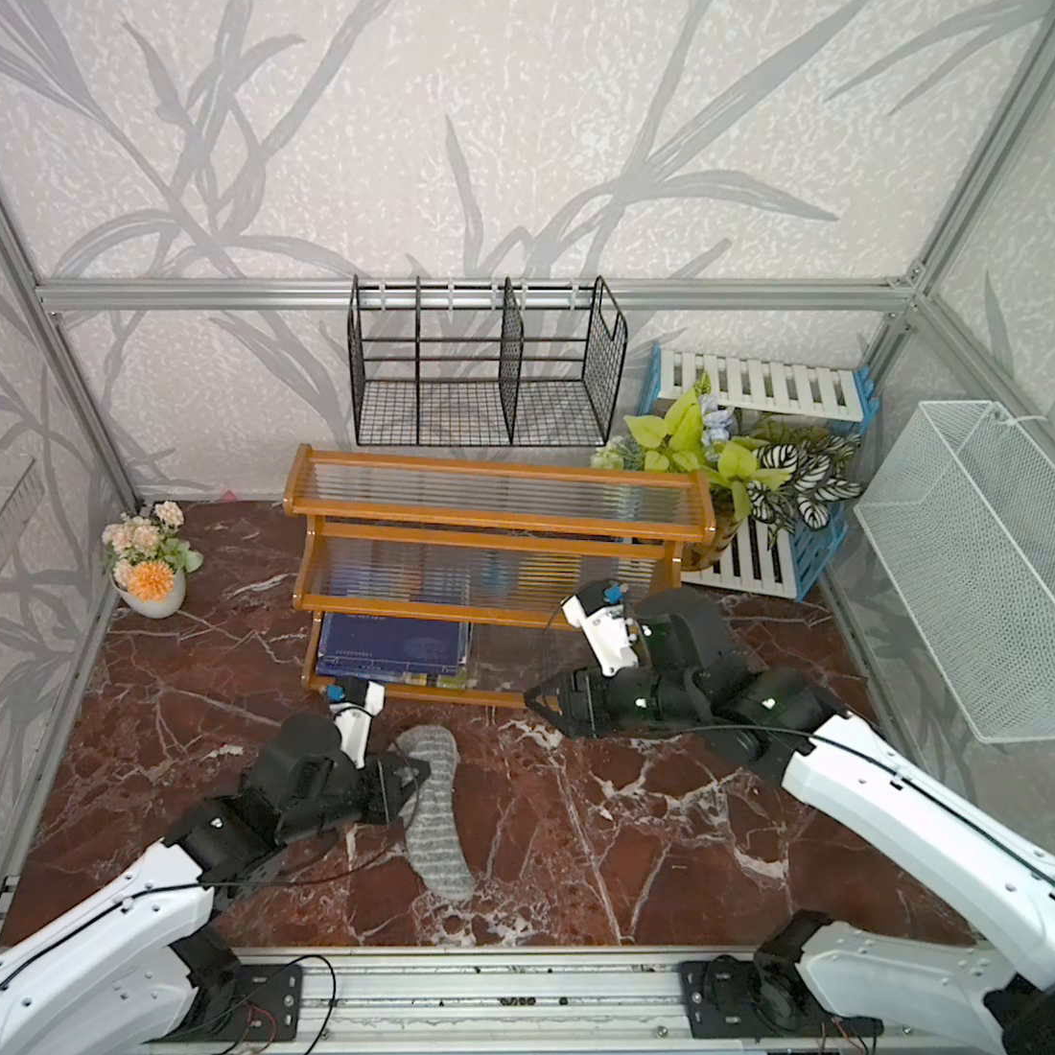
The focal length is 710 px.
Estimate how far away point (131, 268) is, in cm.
95.3
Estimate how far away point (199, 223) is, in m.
0.911
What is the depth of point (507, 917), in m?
0.807
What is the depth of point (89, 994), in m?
0.490
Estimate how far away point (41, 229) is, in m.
0.905
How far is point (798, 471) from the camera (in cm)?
88.8
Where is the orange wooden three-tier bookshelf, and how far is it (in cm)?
(418, 576), 107.6 cm
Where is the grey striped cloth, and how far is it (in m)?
(443, 868), 0.730 m
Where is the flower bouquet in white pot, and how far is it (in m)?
(148, 557), 0.997 m
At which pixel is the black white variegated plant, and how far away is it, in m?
(814, 457), 0.913 m
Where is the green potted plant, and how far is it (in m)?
(692, 433), 0.943 m
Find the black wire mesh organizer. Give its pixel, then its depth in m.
(466, 363), 1.072 m
